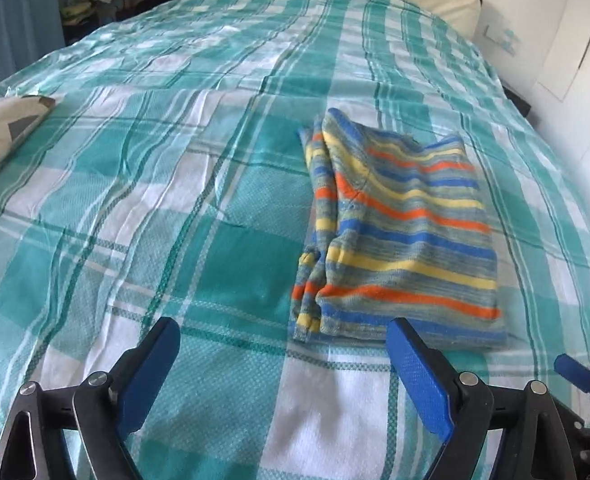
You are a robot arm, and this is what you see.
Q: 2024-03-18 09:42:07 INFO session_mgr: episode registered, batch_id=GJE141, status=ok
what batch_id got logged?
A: The logged batch_id is GJE141.
Q: From pixel (411, 378), how far is the folded striped garment at (402, 233)? Answer in a sentence.
A: A straight line from pixel (411, 378) to the folded striped garment at (402, 233) would be 150 millimeters long.
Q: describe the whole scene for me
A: A bed is covered with a rumpled teal and white checked spread, and a folded grey cloth with blue, yellow and orange stripes sits on it. Black gripper fingers with blue pads reach in from the bottom of the frame. A pale wall and parts of what look like pillows show at the edges.
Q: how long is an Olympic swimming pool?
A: 50 metres
Q: the depth at the checked bedspread at (204, 224)? Answer in a sentence.
A: The range from the camera to the checked bedspread at (204, 224) is 212 millimeters.
Q: What margin of depth does pixel (336, 127) have over pixel (411, 378)? Answer in a sentence.
A: The camera's distance to pixel (336, 127) is greater than its distance to pixel (411, 378) by 180 millimeters.
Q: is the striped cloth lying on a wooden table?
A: No, it's lying on a checked bedspread.
Q: please estimate depth for pixel (372, 300)
Answer in a sentence.
A: From the lens, pixel (372, 300) is about 190 millimeters away.
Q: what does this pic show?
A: A folded striped cloth lying on a green and white checked bedspread, with dark gripper fingers in the foreground.
